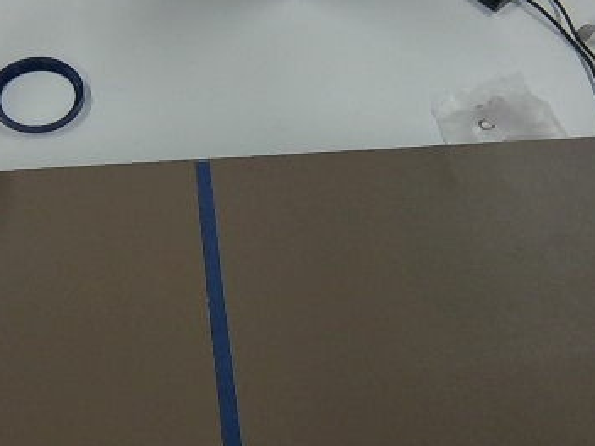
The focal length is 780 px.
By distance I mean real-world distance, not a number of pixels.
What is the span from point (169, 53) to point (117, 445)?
1.204 feet

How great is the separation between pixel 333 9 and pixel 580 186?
11.48 inches

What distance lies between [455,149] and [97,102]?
11.64 inches

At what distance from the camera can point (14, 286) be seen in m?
0.471

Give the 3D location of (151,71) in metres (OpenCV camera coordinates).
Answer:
(-0.126, -0.130, 0.670)

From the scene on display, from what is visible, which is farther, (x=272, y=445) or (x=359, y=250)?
(x=359, y=250)

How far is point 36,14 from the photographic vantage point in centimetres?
68.1

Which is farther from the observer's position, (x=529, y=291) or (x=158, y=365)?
(x=529, y=291)

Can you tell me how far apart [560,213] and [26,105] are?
42.4cm

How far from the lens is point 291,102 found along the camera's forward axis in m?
0.664

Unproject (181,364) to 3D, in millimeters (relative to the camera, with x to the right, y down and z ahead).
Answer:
(-69, 84, 463)

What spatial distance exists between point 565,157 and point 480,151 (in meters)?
0.061

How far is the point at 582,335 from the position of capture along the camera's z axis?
0.505 m

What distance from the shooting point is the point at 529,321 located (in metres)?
0.504

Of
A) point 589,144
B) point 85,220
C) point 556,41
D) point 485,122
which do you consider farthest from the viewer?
point 556,41

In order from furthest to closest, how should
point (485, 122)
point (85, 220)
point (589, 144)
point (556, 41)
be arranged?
point (556, 41) → point (485, 122) → point (589, 144) → point (85, 220)

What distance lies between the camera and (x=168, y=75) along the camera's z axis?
0.671 m

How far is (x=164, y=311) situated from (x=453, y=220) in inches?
7.93

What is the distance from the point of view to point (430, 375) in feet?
1.575

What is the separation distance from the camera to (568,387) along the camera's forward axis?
48.8 cm

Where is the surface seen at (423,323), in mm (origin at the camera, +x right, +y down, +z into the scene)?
(78, 63, 495)

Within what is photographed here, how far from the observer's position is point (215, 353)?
46.9 centimetres
